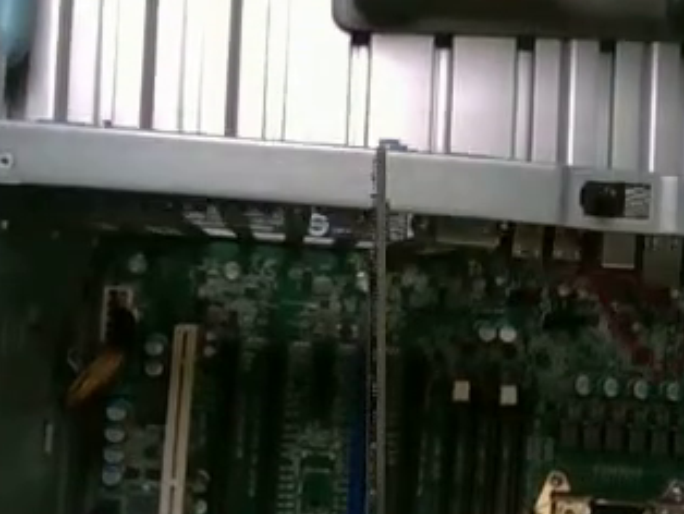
How far off is the point at <1, 512> from the motherboard at pixel <292, 449> (inches)?
5.7

How far off is the point at <64, 312> from the point at <547, 242> (inches)?
8.1

How far off is the point at <249, 369> from the point at <423, 303> (inches)?
3.3

How far off is the point at <101, 508> from the point at <127, 57> (inches)?
8.0

Can you tell how far the motherboard at pixel <292, 449> is from the camera (inches)?
15.0

Give the depth of the point at <127, 57> relative to the camera. I need it in inches.
15.5

